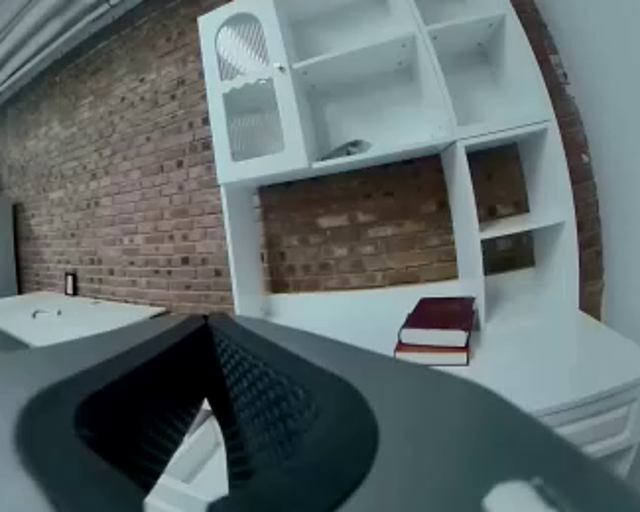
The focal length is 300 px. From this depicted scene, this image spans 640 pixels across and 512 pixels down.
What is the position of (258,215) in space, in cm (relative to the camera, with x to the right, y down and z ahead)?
(-24.1, -15.8, 119.2)

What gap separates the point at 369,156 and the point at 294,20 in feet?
2.131

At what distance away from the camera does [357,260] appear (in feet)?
3.804

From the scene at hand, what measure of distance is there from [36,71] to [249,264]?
2.403 meters

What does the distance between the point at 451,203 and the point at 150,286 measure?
134.3 cm

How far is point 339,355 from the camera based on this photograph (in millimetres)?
91

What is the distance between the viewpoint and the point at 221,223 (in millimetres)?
1227

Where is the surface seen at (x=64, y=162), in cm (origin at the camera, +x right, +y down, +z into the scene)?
(-161.1, -52.3, 135.8)

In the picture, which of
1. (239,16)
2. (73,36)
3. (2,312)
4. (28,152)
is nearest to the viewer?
(239,16)

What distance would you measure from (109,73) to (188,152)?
2.714 feet

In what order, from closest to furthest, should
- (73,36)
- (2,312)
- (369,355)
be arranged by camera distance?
(369,355) → (2,312) → (73,36)

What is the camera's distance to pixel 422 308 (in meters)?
0.854

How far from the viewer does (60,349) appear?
0.064 meters

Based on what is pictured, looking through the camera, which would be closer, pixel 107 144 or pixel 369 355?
pixel 369 355

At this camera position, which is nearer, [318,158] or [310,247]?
[318,158]

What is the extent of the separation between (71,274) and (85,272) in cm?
14.1

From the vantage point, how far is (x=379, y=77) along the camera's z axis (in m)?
0.955

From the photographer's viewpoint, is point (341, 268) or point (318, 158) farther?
point (341, 268)

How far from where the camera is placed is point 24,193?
1.499 meters

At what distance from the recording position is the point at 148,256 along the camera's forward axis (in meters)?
1.329

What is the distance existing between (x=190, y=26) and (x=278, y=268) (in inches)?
49.32

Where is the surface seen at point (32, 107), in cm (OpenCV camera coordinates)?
(-217.2, -105.0, 136.2)

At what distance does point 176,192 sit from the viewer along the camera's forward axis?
1.239m
